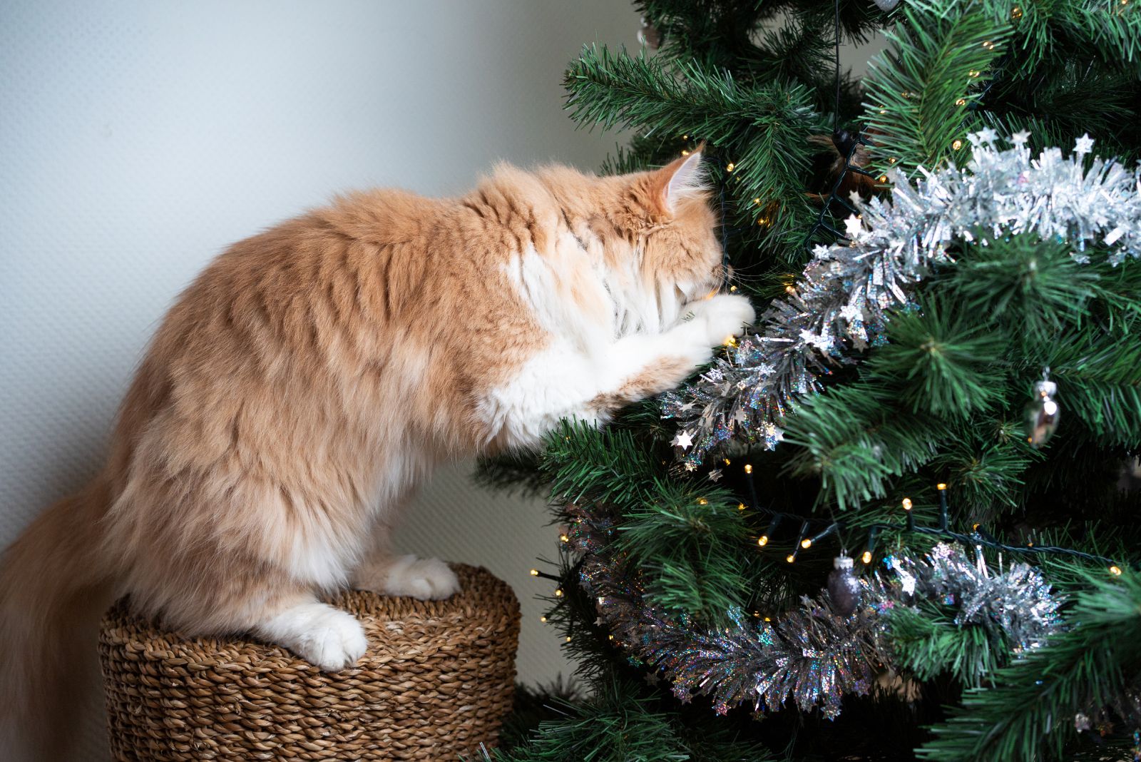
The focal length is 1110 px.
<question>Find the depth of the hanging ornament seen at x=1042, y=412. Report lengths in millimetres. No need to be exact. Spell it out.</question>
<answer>seven hundred eighty-three millimetres</answer>
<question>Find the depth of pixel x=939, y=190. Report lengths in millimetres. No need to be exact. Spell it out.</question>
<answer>eight hundred twenty-nine millimetres</answer>
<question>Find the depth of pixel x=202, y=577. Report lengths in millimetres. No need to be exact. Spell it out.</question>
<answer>one thousand ninety-one millimetres</answer>
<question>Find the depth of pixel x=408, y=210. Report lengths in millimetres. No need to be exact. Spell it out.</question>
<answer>one thousand one hundred fifty-seven millimetres</answer>
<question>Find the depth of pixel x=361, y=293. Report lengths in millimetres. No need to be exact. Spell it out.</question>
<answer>one thousand ninety-six millimetres</answer>
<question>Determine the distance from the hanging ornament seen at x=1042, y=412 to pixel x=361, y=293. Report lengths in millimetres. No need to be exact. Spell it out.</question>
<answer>six hundred thirty-four millimetres</answer>
